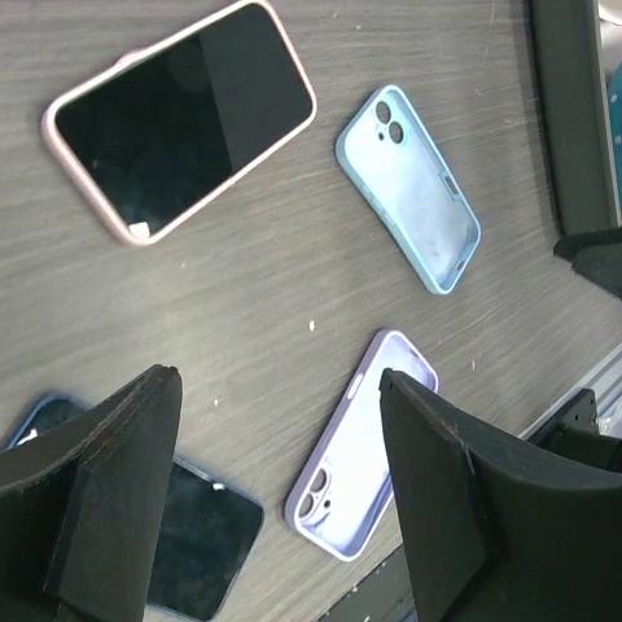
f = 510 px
In a top-bottom mirrored copy of this photo, which side shows the blue-edged phone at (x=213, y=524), left or right?

left

To drag the blue-edged phone toward the centre of the photo, which way should it be pulled, left or right?

right

